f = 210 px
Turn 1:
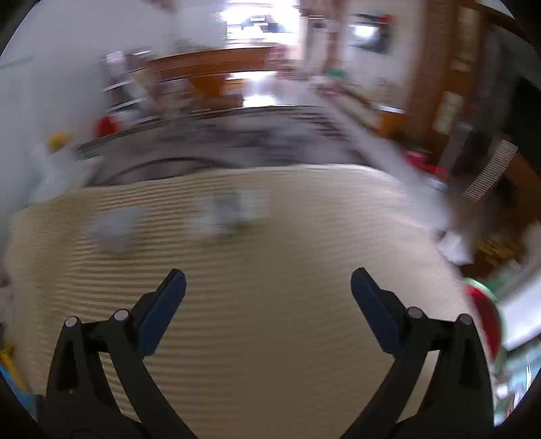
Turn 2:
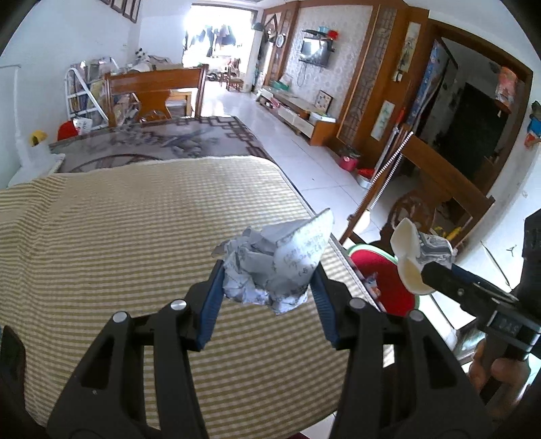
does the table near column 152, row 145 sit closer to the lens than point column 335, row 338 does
no
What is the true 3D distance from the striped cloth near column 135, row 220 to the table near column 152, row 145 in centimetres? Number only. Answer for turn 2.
29.7
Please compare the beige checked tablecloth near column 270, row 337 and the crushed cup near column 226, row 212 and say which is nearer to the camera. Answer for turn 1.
beige checked tablecloth
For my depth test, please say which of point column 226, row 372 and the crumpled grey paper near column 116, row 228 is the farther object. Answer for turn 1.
crumpled grey paper near column 116, row 228
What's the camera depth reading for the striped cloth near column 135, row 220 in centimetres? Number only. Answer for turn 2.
30.6
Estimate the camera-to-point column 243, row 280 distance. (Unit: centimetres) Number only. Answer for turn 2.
10.1
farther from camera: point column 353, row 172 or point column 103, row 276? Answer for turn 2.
point column 353, row 172
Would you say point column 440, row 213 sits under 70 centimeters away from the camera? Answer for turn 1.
no
